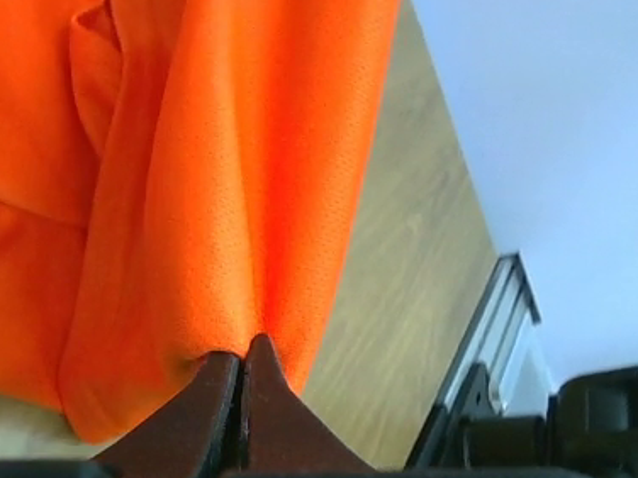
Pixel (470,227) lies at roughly 680mm from the camera.
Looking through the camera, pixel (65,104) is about 248mm away.
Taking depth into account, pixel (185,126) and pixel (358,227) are 321mm apart.
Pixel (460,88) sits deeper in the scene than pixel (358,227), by 251mm.
